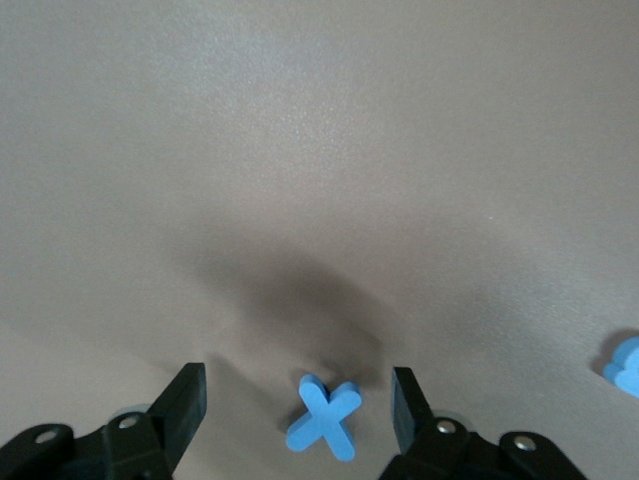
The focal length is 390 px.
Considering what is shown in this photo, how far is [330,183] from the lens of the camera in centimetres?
15.3

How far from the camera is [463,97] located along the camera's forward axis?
0.146m

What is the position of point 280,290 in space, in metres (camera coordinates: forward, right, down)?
(0.160, -0.018, 0.019)

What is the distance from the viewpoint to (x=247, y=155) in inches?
6.03

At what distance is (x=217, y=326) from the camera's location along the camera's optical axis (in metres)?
0.163

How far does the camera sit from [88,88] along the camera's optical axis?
0.153 meters

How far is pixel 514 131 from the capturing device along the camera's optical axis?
5.78 inches

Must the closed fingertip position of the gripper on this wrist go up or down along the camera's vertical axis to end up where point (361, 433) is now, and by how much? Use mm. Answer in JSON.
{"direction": "down", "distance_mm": 19}

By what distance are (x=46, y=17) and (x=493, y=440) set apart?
249mm

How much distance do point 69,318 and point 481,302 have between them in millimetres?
175

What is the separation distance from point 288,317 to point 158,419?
0.061 metres

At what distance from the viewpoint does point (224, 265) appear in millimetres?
160

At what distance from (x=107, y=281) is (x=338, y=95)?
0.402ft

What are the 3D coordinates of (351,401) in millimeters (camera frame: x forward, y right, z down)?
(157, 12, 64)

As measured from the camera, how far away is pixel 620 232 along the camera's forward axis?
149mm

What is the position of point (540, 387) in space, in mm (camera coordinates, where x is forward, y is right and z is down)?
(159, 90, 59)

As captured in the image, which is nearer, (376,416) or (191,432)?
(191,432)

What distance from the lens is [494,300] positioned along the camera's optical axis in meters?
0.156

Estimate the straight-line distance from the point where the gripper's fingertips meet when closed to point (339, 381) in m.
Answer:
0.018

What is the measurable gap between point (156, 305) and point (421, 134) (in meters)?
0.129

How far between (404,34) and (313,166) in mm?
60

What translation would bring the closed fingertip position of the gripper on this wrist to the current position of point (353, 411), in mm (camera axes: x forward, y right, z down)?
(1, 24, 9)

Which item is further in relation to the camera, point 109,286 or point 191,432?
point 109,286

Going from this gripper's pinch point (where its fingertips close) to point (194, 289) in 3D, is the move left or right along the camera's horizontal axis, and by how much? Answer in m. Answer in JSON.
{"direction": "left", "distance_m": 0.043}
